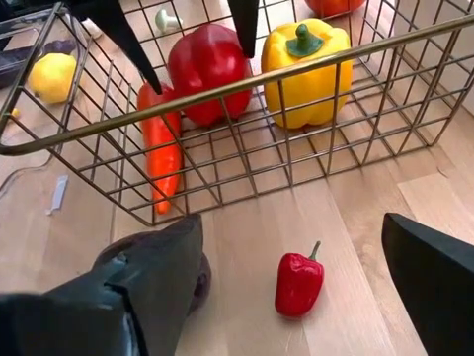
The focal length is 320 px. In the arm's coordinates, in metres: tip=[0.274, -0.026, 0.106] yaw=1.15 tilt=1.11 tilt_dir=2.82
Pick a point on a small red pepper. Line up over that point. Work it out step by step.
Small red pepper: at (298, 282)
Where the gripper would land: (314, 333)
Error right in the image ~ -0.005 m
Error up in the image ~ 0.020 m
Image right, in the arm's axes = (cos(yaw), sin(yaw)) = (cos(1.15), sin(1.15)) = (0.408, 0.913)
Image up, in the arm's axes = (-sin(yaw), cos(yaw)) = (-0.913, 0.408)
Move = error right * image right + error up * image up = -0.005 * (0.408, 0.913) + 0.020 * (-0.913, 0.408) = (-0.020, 0.004) m
New position = tip + move = (0.274, -0.026) + (-0.020, 0.004) = (0.254, -0.022) m
Distance to move = sqrt((-0.020)**2 + 0.004**2) = 0.02040 m
Lined up before moving (within 0.02 m)? 0.02040 >= 0.02, so no
